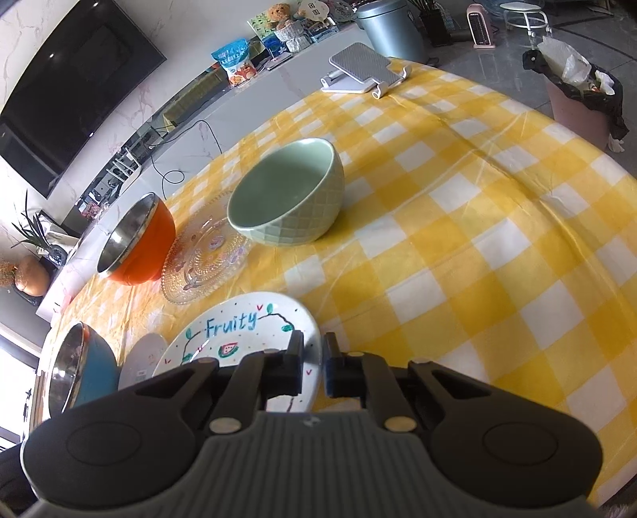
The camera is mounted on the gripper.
> Give the range difference of the phone stand located at column 362, row 70 relative to the cloth located at column 477, row 238. [cm] Round it. Return JSON.
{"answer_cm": 16}
> The surface at column 177, row 165 is how far from the camera, in cm? Round it. Return JSON.
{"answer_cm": 139}
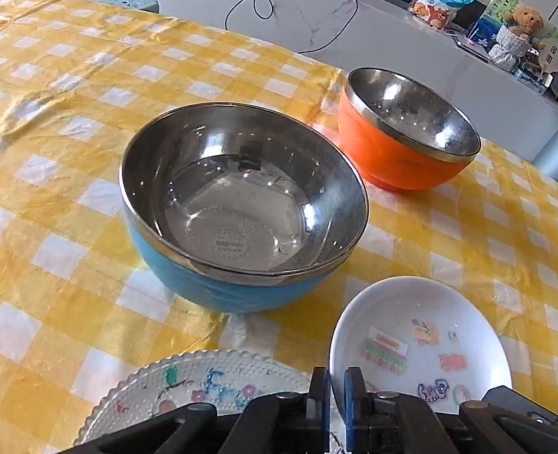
> The surface at column 533, row 330 is how far from the camera, in cm? Round it. Return JSON.
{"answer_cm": 28}
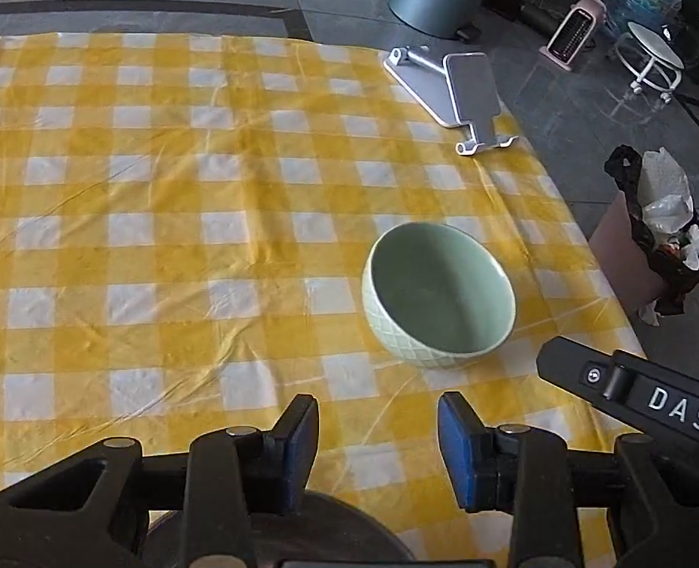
> The yellow checked tablecloth located at column 82, row 223 is how far from the camera, in cm? Round it. Return JSON.
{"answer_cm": 34}
